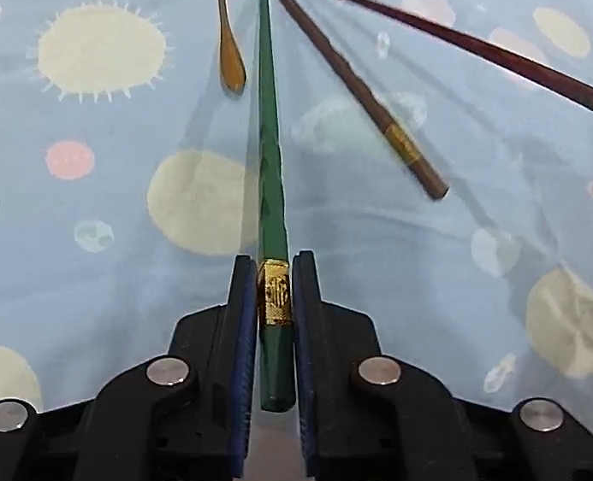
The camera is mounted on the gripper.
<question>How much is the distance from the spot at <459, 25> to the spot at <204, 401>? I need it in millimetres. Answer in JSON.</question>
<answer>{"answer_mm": 288}</answer>
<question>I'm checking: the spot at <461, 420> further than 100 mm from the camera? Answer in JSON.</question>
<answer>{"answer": false}</answer>
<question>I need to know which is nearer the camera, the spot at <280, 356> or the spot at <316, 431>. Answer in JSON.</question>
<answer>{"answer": "spot at <316, 431>"}</answer>
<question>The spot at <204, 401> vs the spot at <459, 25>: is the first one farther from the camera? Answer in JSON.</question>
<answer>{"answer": false}</answer>
